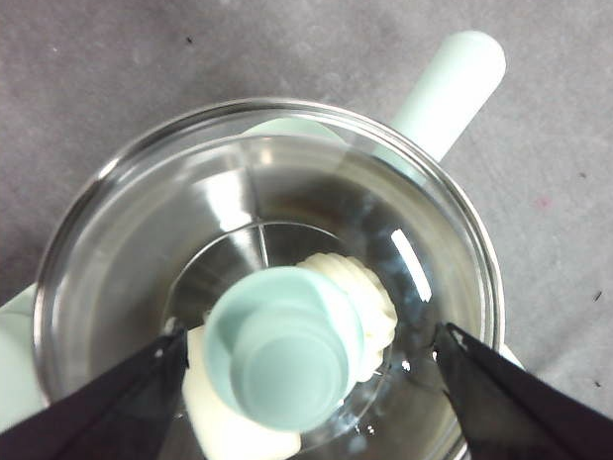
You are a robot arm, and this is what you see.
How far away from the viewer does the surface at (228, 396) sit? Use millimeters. It's about 130mm away.
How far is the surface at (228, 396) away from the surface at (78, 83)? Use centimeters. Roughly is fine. approx 26cm
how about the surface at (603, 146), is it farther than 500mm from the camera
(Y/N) N
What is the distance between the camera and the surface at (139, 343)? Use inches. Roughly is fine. Its depth is about 7in.
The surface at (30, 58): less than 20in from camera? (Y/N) Y
